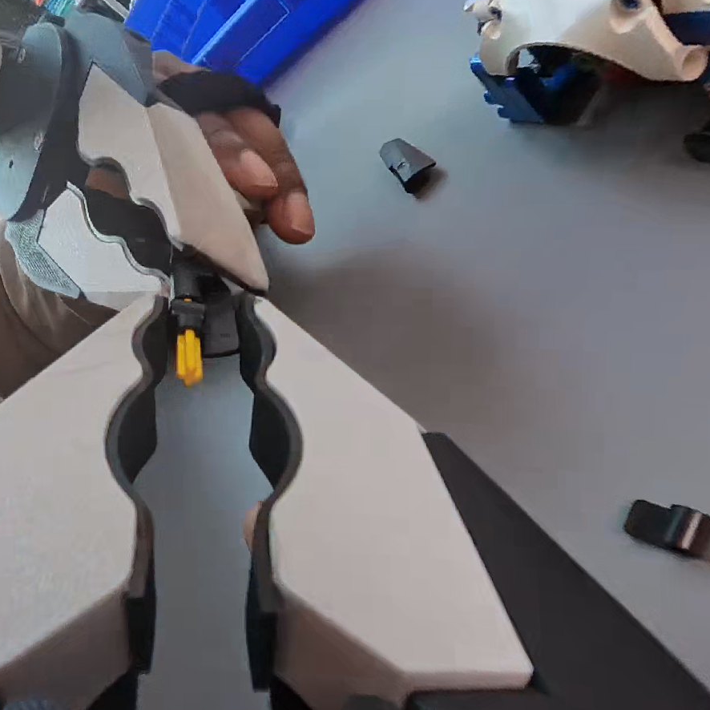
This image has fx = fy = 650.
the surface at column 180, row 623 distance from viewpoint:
23.3 centimetres
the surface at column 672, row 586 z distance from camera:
14.2 centimetres
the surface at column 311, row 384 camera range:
10.5 centimetres
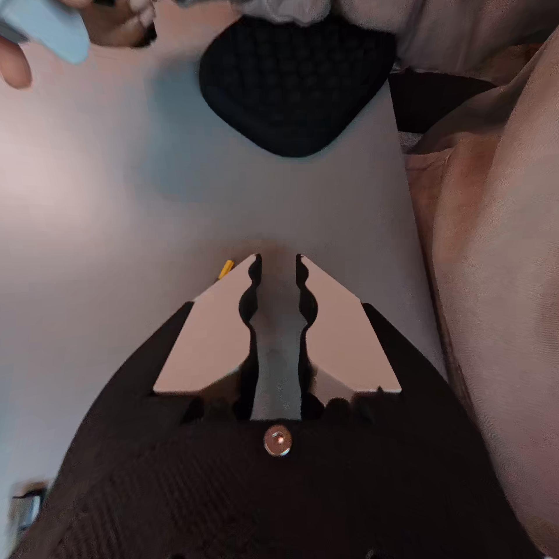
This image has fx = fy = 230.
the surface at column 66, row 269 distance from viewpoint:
15.3 centimetres
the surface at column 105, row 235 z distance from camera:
16.2 centimetres
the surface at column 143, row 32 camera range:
16.0 centimetres
